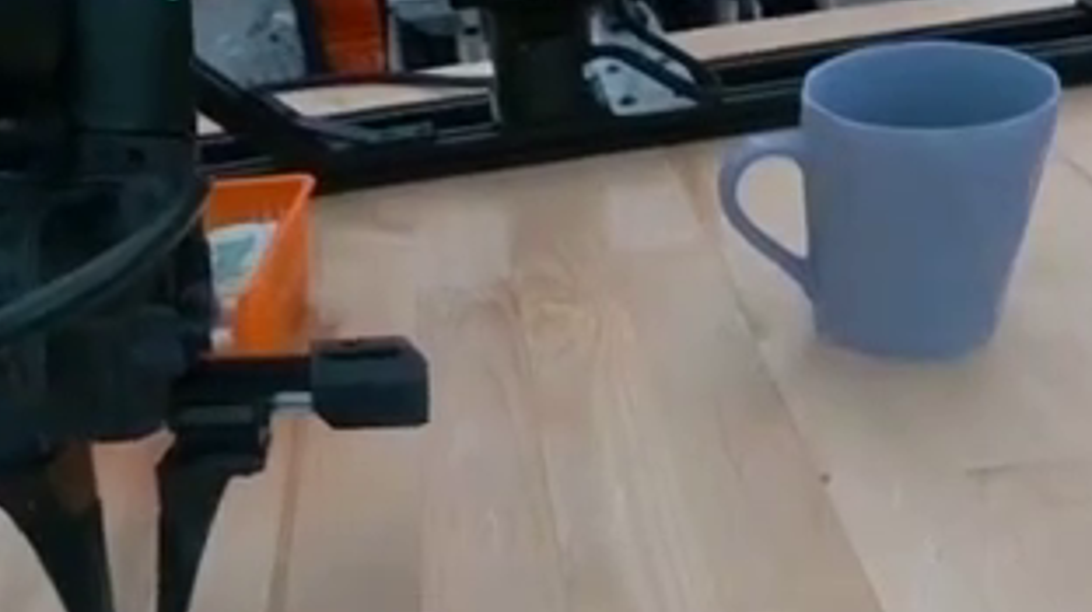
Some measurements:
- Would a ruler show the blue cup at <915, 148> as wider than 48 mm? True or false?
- true
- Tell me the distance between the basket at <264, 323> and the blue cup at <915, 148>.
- 255 mm
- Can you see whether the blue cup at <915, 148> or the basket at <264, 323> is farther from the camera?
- the basket
